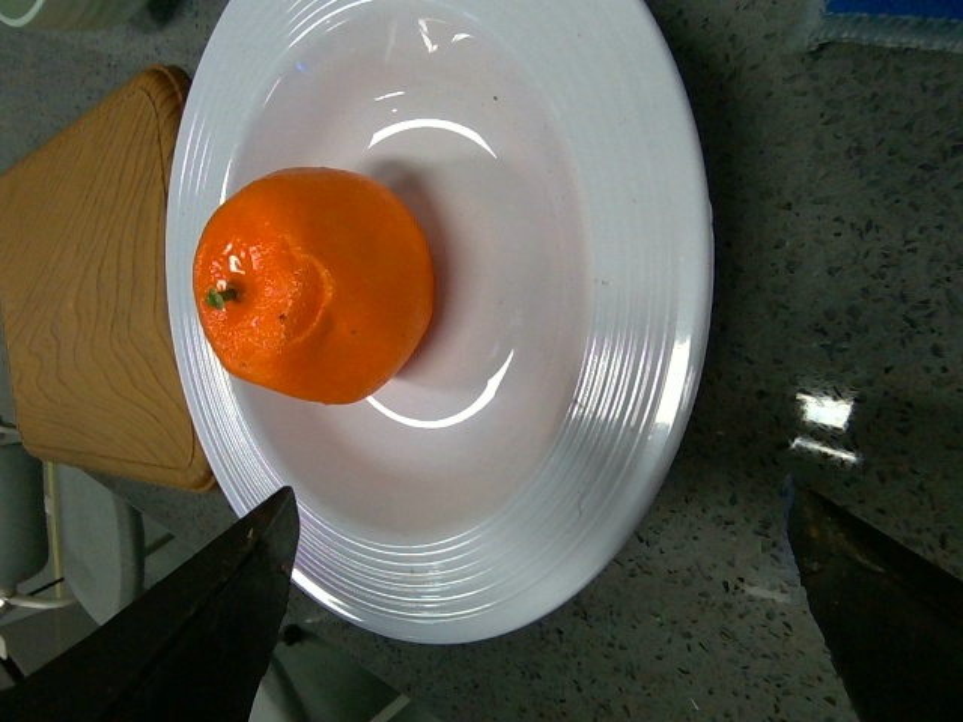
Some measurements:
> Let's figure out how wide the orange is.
3 inches.
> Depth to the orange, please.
6 inches.
